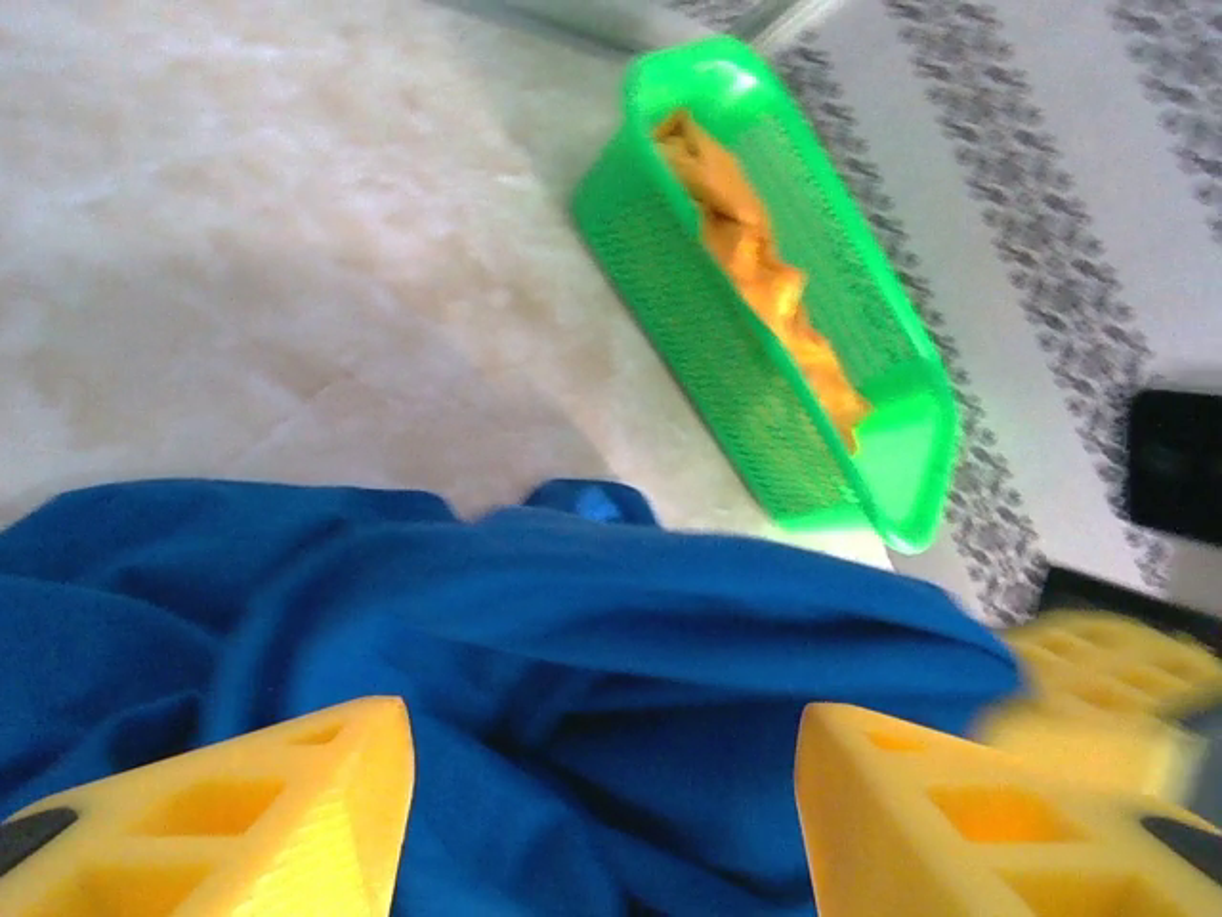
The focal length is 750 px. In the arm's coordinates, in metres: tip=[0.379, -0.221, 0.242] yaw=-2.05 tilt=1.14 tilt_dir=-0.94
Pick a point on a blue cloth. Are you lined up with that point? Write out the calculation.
Blue cloth: at (575, 631)
Spot straight below the gripper: (102, 814)
Gap right in the picture ≈ 0.042 m
Gap up in the picture ≈ 0.033 m
Picture right, in the arm's axes = (cos(yaw), sin(yaw)) = (cos(-2.05), sin(-2.05)) = (-0.461, -0.887)
Picture up, in the arm's axes = (-sin(yaw), cos(yaw)) = (0.887, -0.461)
Move = gap right × picture right + gap up × picture up = 0.042 × (-0.461, -0.887) + 0.033 × (0.887, -0.461) = (0.010, -0.052) m
Target = tip + move = (0.379, -0.221) + (0.010, -0.052) = (0.389, -0.273) m
Length of the move = √(0.010² + (-0.052)²) = 0.053 m
Lined up (within 0.02 m)? 0.053 ≥ 0.02, so no
